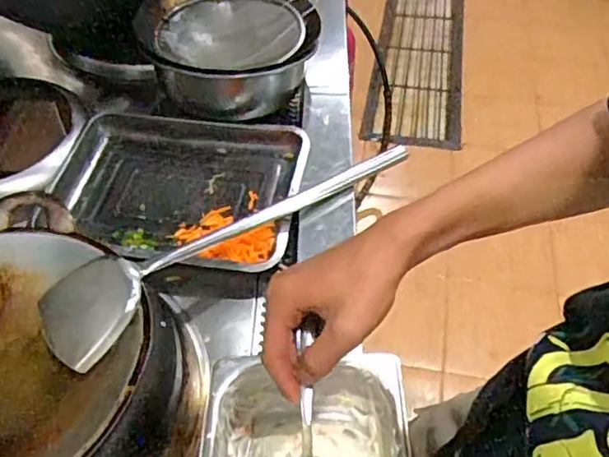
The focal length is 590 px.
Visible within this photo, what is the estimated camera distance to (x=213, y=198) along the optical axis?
2.800 ft

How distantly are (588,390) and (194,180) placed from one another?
0.635 m

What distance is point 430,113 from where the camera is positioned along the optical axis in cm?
206.4

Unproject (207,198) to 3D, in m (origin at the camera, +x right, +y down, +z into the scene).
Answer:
(-0.139, -0.043, 0.851)

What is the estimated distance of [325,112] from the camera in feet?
2.924

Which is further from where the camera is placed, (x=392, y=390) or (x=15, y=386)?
(x=15, y=386)

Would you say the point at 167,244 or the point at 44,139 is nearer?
the point at 167,244

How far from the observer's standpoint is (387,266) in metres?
0.402

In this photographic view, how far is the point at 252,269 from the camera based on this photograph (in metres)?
0.727

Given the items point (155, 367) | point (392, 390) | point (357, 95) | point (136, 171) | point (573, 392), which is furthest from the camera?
point (357, 95)

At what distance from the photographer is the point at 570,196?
424 millimetres

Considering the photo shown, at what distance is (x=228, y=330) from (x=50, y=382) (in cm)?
20.0

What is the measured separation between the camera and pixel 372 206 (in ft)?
5.851

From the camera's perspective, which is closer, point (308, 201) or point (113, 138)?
point (308, 201)

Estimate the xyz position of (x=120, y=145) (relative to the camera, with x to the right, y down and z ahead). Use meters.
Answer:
(-0.270, -0.121, 0.870)

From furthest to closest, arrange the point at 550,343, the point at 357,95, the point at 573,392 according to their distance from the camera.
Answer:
the point at 357,95 > the point at 550,343 > the point at 573,392

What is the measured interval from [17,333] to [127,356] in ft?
0.529

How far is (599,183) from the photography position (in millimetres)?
420

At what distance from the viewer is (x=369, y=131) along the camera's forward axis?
78.33 inches

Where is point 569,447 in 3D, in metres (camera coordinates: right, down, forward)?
(0.146, 0.121, 0.327)

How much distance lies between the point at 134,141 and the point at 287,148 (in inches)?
9.07

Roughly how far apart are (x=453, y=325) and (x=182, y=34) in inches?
37.49

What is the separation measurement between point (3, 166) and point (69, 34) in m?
0.246
